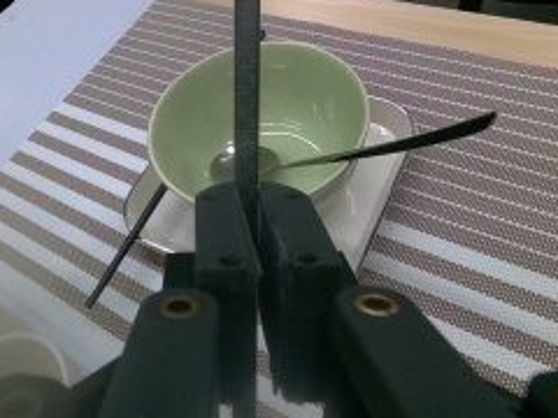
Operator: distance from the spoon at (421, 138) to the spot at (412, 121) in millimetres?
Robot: 111 millimetres
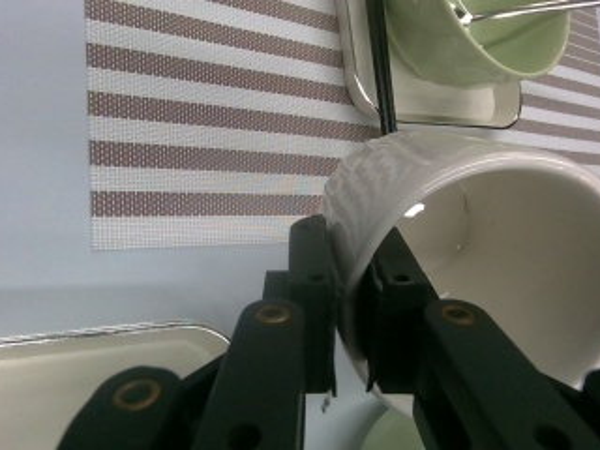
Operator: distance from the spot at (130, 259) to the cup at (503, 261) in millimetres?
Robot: 156 millimetres
